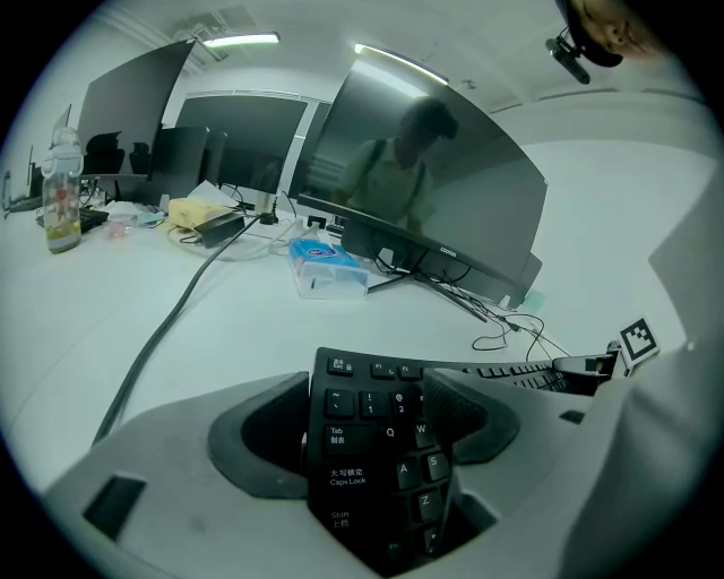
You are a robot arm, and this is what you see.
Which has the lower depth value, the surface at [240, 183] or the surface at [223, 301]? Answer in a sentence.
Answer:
The nearer one is the surface at [223, 301].
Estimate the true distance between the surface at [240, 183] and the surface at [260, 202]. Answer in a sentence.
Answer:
It comes to 4.1 inches.
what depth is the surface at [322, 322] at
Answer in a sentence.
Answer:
The surface at [322, 322] sits about 7.3 inches away.
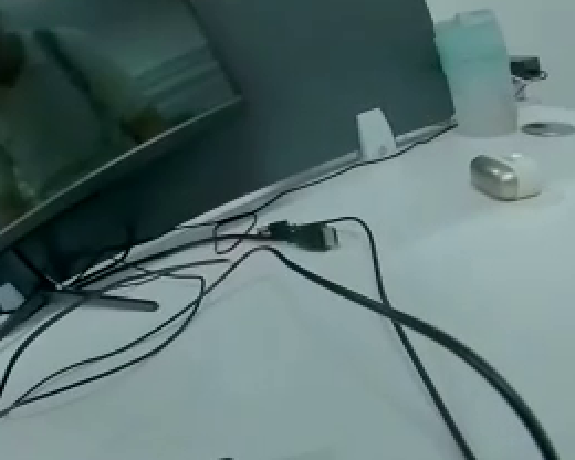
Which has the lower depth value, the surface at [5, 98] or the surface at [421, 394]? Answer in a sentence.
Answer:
The nearer one is the surface at [421, 394].
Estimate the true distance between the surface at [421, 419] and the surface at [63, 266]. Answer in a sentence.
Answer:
It comes to 17.2 inches.
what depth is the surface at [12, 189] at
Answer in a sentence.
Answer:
The surface at [12, 189] sits about 9.7 inches away.
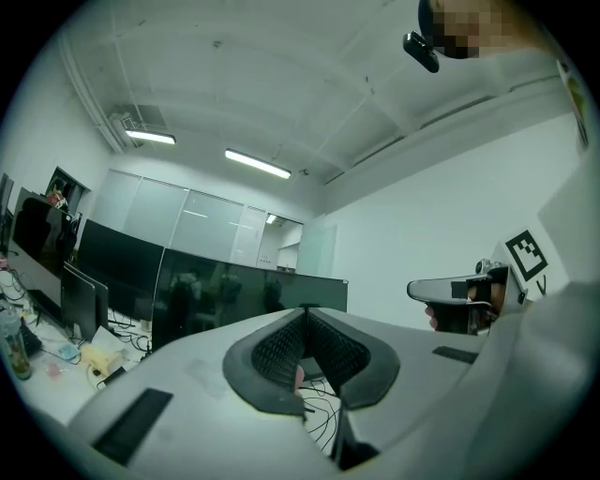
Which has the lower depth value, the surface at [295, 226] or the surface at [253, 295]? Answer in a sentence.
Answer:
The nearer one is the surface at [253, 295].
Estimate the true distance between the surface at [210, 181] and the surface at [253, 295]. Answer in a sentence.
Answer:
It comes to 120.5 inches.
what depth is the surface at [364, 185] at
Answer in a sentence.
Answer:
The surface at [364, 185] sits about 95.6 inches away.
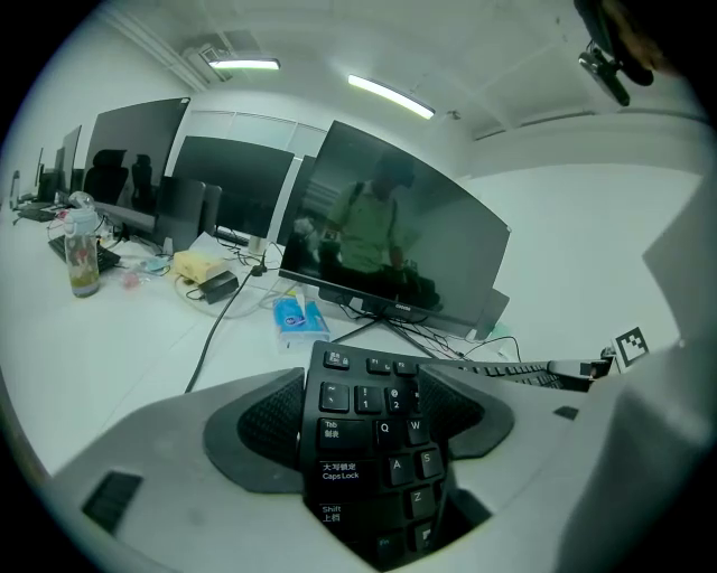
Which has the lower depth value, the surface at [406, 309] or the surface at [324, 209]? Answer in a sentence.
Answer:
The nearer one is the surface at [324, 209].
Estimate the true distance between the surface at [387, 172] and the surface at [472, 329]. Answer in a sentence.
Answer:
It comes to 26.8 inches.
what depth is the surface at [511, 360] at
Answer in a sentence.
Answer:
The surface at [511, 360] sits about 23.7 inches away.
